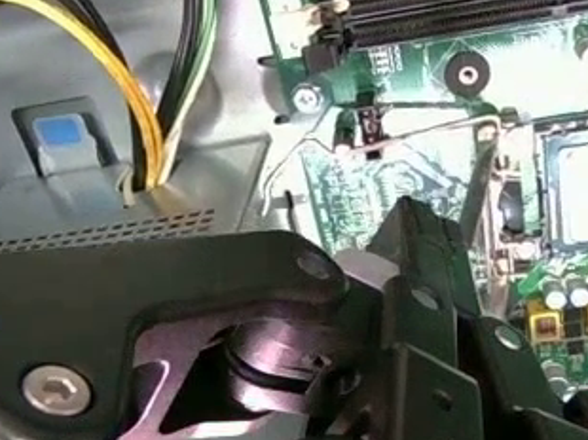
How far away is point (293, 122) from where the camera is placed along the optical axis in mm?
211

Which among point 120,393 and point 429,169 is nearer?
point 120,393

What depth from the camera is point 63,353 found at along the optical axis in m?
0.078

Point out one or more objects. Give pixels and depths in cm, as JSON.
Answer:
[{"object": "socket", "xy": [509, 186], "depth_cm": 20.8}]

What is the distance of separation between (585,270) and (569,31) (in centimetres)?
7.1

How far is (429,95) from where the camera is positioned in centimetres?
20.2

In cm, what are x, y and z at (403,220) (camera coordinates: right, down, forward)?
(2.2, 0.0, 15.2)

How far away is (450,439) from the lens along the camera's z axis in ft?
0.274

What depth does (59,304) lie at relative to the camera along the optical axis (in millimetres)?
84

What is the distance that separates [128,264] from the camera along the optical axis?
0.096 meters

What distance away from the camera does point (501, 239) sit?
0.217 metres

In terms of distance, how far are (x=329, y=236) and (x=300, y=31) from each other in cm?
6.9

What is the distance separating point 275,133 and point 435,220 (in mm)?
79

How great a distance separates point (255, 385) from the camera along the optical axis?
11.1 cm

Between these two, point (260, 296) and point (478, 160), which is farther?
point (478, 160)

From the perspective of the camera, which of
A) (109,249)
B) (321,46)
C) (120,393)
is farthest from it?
(321,46)

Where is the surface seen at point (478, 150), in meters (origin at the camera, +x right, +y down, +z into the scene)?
(0.051, -0.019, 0.206)
